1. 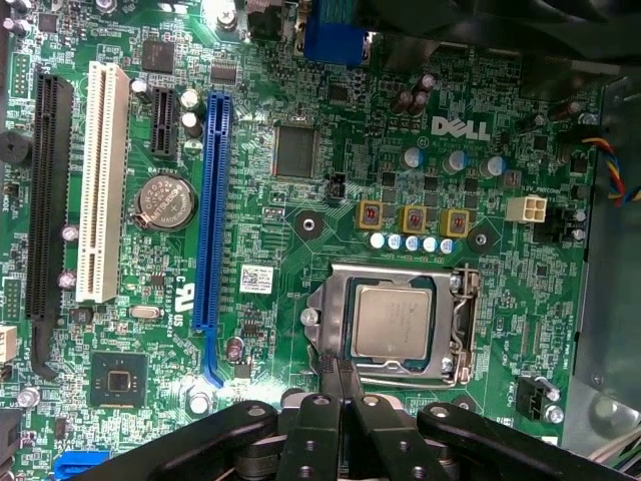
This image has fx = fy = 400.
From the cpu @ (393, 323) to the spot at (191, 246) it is 8.8 cm.
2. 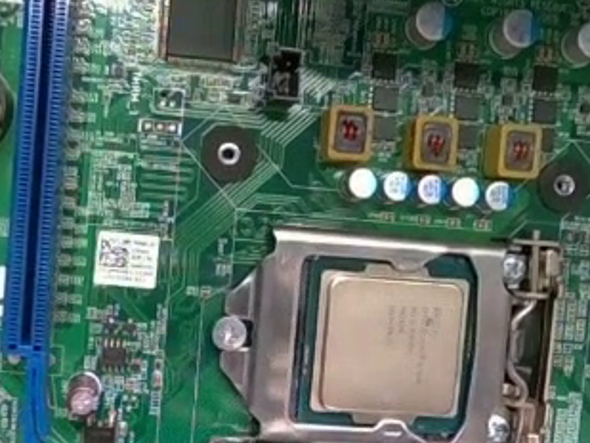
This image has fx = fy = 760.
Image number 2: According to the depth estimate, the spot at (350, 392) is 16.2 cm from the camera.
